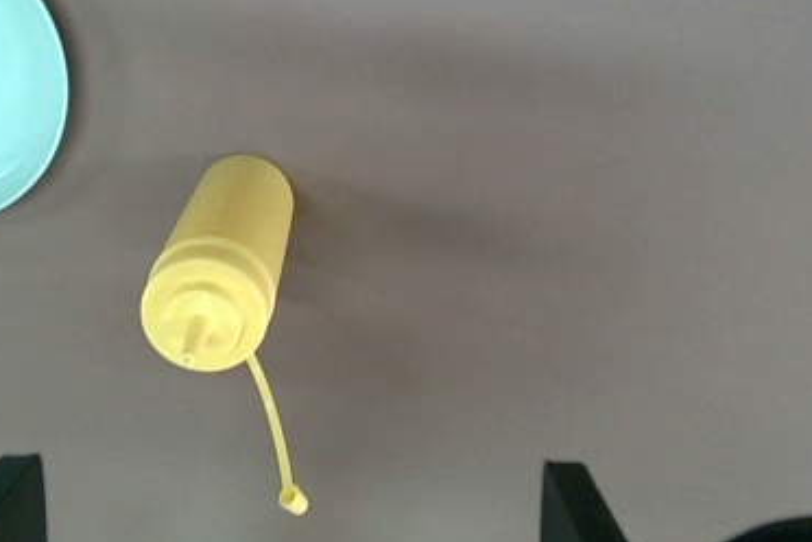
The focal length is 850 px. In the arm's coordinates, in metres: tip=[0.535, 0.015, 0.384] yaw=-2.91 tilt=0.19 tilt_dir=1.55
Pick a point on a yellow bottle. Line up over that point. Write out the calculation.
Yellow bottle: at (225, 256)
Where the gripper would land: (361, 87)
Error right in the image ~ -0.060 m
Error up in the image ~ -0.051 m
Image right, in the arm's axes = (cos(yaw), sin(yaw)) = (cos(-2.91), sin(-2.91)) = (-0.973, -0.230)
Image up, in the arm's axes = (-sin(yaw), cos(yaw)) = (0.230, -0.973)
Move = error right * image right + error up * image up = -0.060 * (-0.973, -0.230) + (-0.051) * (0.230, -0.973) = (0.047, 0.063) m
Goal = tip + move = (0.535, 0.015) + (0.047, 0.063) = (0.582, 0.078) m
Length of the move = sqrt(0.047**2 + 0.063**2) = 0.079 m
Lined up to begin with (within 0.02 m)? 0.079 >= 0.02, so no
